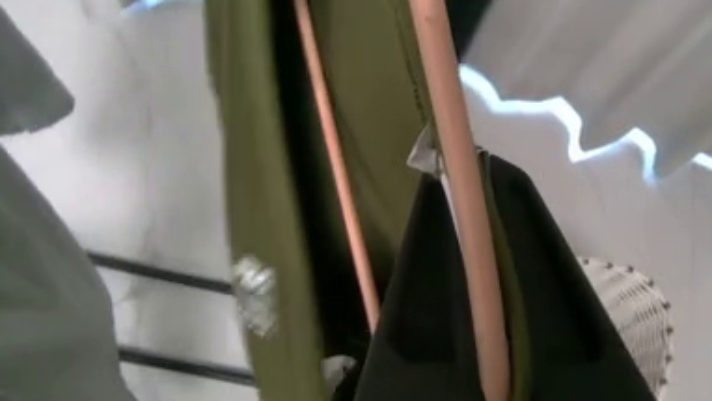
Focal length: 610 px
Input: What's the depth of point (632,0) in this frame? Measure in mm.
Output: 957
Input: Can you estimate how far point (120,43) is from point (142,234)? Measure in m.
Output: 0.417
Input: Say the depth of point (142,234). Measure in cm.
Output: 114.5
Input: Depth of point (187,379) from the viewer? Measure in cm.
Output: 107.0
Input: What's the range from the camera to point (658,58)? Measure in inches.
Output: 40.6
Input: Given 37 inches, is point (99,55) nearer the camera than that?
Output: Nope
